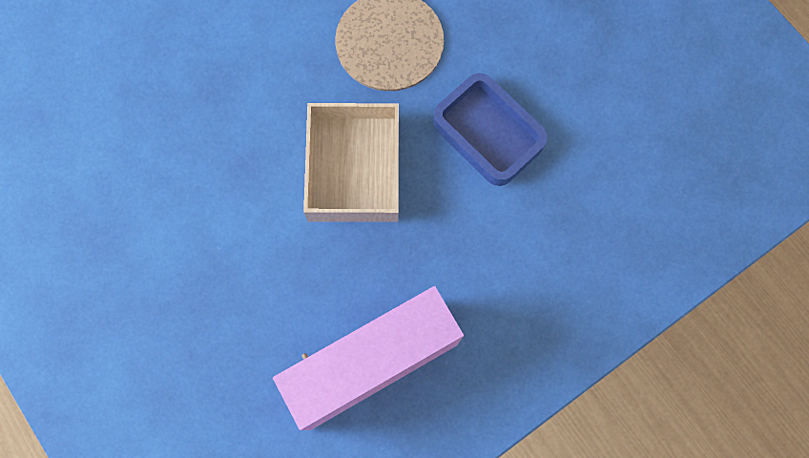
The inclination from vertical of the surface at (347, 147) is 90°.
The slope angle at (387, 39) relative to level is 0°.
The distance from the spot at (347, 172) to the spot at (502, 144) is 0.14 metres.
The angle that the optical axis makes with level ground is 76°.
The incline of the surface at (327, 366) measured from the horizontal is 0°.
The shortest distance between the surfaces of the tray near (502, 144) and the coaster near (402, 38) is 0.03 metres.
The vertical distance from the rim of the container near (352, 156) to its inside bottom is 0.03 metres.
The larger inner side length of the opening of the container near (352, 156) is 0.09 metres.
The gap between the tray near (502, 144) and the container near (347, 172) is 0.03 metres.
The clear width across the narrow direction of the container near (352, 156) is 0.07 metres.
